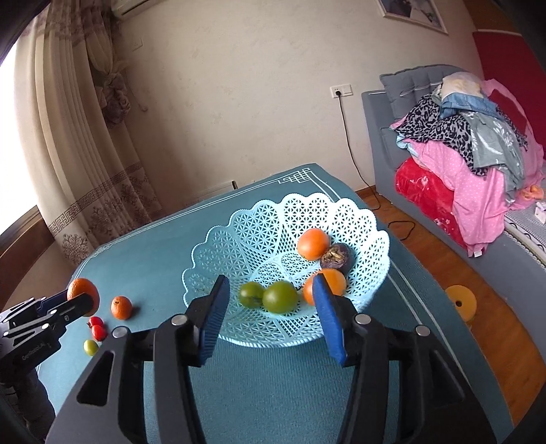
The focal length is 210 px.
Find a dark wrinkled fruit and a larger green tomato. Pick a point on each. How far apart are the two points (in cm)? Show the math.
Dark wrinkled fruit: pixel (338, 256), depth ≈ 21.0 cm
Larger green tomato: pixel (279, 299), depth ≈ 18.4 cm
Offset in the image plane ≈ 7.2 cm
Depth offset = 21.0 - 18.4 = 2.6 cm
Distance = √(offset in the image plane² + depth offset²) = √(7.2² + 2.6²) = 7.7 cm
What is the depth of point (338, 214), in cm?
25.9
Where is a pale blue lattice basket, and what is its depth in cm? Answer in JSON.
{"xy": [255, 247], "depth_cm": 29.0}
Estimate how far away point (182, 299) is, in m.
0.269
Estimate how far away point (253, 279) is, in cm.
25.7
